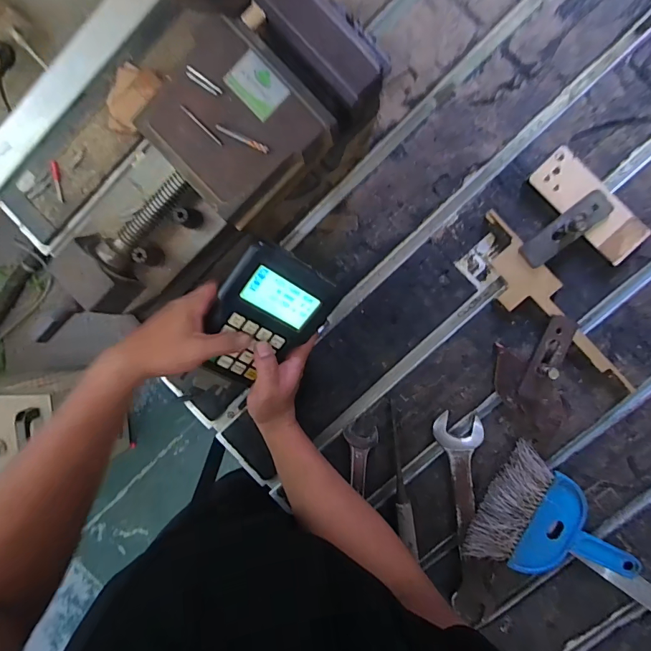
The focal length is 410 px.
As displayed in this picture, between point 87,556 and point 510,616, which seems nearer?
point 510,616

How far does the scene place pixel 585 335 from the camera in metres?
0.448

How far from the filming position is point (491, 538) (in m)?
0.461

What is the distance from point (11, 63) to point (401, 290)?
105.9 centimetres

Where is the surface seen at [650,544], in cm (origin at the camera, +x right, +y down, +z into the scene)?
(37.6, 25.4, 47.1)

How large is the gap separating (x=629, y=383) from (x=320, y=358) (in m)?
0.343

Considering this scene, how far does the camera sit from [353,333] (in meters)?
0.478

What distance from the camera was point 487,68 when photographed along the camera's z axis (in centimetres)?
43.5

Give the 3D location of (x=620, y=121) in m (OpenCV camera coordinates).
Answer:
(0.309, -0.214, 0.426)

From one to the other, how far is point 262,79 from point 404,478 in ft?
1.480

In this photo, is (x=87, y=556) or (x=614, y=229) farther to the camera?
(x=87, y=556)

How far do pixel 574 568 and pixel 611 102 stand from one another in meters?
0.524

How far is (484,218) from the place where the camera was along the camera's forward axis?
45.7 cm

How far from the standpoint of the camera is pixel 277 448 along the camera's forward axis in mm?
440

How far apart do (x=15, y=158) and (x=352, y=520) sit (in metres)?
0.590

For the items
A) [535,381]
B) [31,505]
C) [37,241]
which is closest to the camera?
[31,505]

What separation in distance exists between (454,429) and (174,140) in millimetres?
429

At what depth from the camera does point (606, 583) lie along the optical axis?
0.476m

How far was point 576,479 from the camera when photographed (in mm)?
469

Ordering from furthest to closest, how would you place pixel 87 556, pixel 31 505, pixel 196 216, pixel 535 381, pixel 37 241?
pixel 87 556
pixel 37 241
pixel 535 381
pixel 196 216
pixel 31 505

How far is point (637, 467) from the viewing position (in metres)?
0.466

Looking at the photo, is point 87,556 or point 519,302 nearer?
point 519,302

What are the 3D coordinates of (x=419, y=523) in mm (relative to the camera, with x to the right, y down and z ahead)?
(113, 238, 489)
